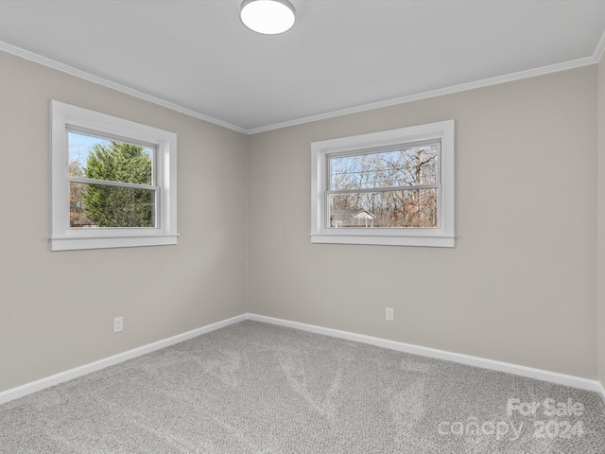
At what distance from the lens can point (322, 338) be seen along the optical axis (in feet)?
12.2

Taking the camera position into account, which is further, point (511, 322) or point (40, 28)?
point (511, 322)

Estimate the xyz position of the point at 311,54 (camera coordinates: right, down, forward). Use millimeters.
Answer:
(64, -1221, 2484)

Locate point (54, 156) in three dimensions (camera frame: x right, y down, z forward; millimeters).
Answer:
(-1851, -525, 2619)

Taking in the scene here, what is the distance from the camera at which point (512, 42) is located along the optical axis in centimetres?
230

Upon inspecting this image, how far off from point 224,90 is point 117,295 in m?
2.03

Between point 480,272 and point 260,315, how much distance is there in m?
2.55

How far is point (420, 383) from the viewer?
2631 millimetres

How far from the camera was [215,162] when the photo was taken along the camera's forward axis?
13.1 ft

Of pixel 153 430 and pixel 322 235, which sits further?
pixel 322 235

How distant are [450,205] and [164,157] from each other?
2745 millimetres

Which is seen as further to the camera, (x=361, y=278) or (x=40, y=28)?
(x=361, y=278)

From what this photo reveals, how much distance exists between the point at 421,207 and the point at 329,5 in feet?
6.67

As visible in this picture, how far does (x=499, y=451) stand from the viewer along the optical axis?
6.14 ft

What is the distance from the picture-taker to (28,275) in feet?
8.18

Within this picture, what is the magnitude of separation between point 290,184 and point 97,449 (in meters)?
2.92

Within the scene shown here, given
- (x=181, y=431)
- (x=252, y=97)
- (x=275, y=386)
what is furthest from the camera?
(x=252, y=97)

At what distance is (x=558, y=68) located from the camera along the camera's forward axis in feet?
8.57

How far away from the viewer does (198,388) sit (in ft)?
8.44

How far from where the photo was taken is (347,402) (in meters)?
2.37

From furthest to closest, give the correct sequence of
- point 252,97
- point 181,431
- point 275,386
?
point 252,97 → point 275,386 → point 181,431

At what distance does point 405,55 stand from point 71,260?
2.94 m

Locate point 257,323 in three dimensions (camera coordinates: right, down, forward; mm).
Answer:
(-546, 1167, 4270)
